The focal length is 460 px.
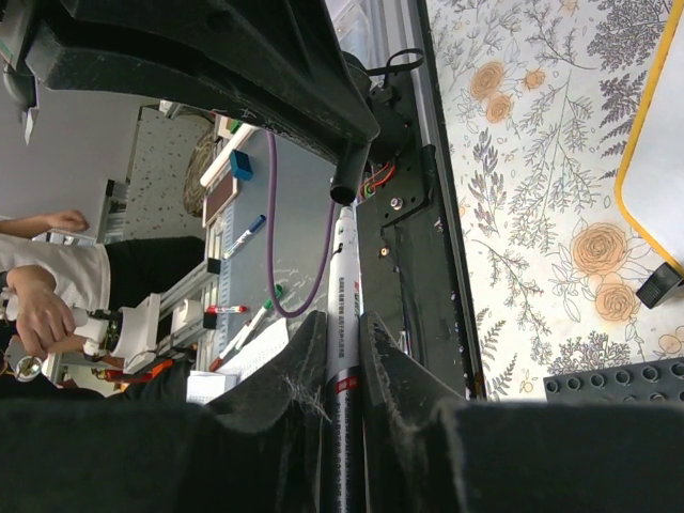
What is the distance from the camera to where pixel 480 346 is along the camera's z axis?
0.394 metres

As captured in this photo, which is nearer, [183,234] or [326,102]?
[326,102]

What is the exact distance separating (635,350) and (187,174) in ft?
7.805

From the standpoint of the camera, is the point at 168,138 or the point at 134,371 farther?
the point at 168,138

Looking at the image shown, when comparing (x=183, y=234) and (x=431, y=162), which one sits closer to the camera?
(x=431, y=162)

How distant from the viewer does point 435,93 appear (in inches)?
20.29

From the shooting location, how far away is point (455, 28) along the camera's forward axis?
0.514 meters

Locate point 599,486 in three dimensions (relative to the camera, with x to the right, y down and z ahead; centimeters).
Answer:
(1.7, 1.5, 3.0)

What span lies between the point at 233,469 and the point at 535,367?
35.1cm

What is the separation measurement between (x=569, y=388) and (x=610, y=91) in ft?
0.754

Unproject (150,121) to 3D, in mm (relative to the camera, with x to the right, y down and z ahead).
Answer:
(-1008, -711, 2435)

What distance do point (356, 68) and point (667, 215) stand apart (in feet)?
0.953

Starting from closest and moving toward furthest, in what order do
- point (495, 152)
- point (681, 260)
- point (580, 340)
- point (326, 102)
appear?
point (326, 102), point (681, 260), point (580, 340), point (495, 152)

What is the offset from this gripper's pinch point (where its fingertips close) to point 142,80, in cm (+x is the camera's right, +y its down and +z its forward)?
(-6.9, -8.0, 0.9)

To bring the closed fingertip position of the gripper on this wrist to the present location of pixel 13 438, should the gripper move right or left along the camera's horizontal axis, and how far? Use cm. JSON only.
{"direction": "left", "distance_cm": 2.4}

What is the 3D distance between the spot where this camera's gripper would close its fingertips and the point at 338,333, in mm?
17

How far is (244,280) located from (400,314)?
37.1cm

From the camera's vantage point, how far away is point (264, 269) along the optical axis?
2.371ft

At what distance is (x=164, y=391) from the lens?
98.1 centimetres

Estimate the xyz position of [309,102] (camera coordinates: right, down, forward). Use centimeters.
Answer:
(-1.2, -5.9, 17.7)

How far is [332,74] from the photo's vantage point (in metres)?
0.192

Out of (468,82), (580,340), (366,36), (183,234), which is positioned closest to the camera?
(580,340)

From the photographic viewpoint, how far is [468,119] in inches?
18.34

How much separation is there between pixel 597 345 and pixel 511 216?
0.428 feet

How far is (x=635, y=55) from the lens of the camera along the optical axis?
0.347m

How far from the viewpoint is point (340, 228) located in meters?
0.169

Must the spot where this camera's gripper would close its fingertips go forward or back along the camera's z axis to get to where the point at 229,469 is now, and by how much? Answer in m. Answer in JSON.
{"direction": "back", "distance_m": 0.106}
